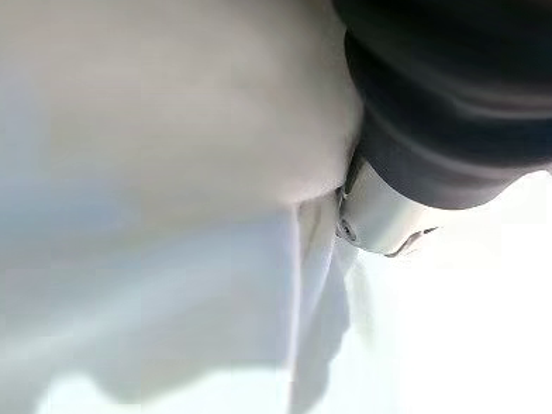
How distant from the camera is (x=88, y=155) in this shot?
92 millimetres

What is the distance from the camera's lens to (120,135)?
0.092m

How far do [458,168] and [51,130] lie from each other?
0.083m

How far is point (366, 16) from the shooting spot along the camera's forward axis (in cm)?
7.6

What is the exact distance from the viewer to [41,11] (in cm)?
7.9

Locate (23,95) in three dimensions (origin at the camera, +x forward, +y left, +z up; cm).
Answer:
(8.4, 5.1, 2.2)

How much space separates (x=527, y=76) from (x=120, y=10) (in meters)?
0.072

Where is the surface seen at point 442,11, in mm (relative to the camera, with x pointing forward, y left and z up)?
(67, -25, 29)

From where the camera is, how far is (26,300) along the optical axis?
9.5 centimetres

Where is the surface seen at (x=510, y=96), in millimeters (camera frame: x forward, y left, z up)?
(70, -36, 17)

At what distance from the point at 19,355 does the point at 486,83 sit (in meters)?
0.106

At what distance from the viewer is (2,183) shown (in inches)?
3.45

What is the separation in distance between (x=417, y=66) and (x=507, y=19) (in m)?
0.015

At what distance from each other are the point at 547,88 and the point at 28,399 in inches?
4.57

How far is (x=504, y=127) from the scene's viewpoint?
85 millimetres

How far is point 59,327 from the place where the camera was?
0.099 m

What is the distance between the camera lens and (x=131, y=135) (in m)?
0.093
